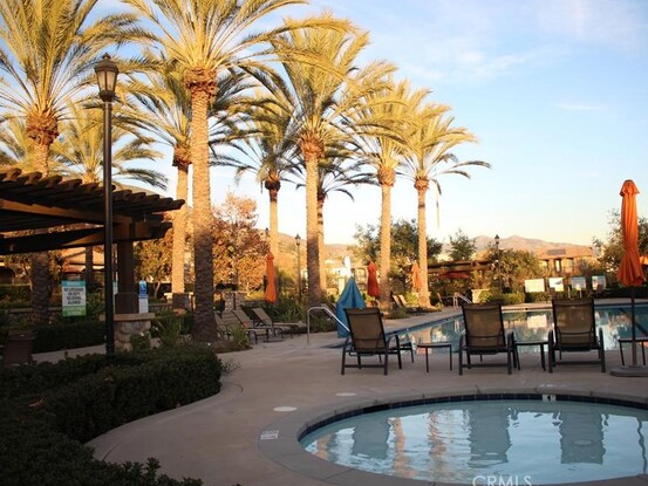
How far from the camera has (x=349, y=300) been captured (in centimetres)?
1625

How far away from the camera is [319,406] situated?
288 inches

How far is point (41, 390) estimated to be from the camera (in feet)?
23.4

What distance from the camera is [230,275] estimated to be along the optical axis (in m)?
41.7

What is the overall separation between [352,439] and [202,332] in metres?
9.13

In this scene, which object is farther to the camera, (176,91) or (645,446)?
(176,91)

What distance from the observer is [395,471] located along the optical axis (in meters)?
5.42

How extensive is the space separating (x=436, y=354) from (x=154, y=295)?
3085 centimetres

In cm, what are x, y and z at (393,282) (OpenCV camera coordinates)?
(452, 261, 3916)

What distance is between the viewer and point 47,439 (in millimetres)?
4425

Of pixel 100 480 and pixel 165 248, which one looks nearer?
pixel 100 480

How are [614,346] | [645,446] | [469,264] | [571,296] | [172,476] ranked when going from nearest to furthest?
[172,476] → [645,446] → [614,346] → [571,296] → [469,264]

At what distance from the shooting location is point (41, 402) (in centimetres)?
578

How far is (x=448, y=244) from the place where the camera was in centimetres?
4766

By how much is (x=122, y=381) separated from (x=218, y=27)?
11221 millimetres

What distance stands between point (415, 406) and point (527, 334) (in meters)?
11.8

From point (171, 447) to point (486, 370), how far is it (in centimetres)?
601

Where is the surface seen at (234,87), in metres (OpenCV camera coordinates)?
(-3.04, -5.32, 20.56)

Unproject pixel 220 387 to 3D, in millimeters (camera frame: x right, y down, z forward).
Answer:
(-1553, 2172, 9084)

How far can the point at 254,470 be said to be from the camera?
483 cm

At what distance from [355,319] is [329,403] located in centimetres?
283

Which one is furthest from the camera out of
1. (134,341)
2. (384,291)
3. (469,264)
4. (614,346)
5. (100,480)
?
(469,264)

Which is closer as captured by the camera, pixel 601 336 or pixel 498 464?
pixel 498 464
